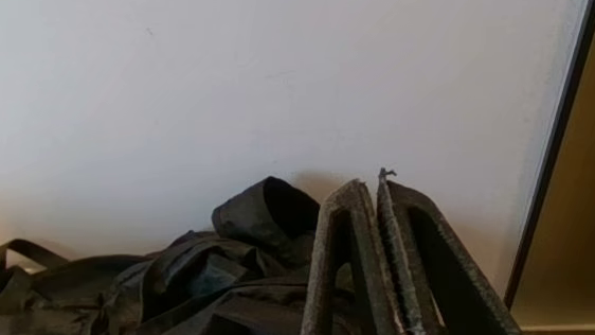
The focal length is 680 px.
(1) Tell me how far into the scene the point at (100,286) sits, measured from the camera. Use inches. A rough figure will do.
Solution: Somewhere near 29 in.
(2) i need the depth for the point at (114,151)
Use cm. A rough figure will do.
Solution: Somewhere near 71 cm.
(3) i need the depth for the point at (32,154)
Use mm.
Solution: I'd say 720 mm.
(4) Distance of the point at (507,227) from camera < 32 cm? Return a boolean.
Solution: false
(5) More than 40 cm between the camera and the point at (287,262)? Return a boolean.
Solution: true
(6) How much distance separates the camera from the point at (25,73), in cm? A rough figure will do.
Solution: It's about 65 cm away.
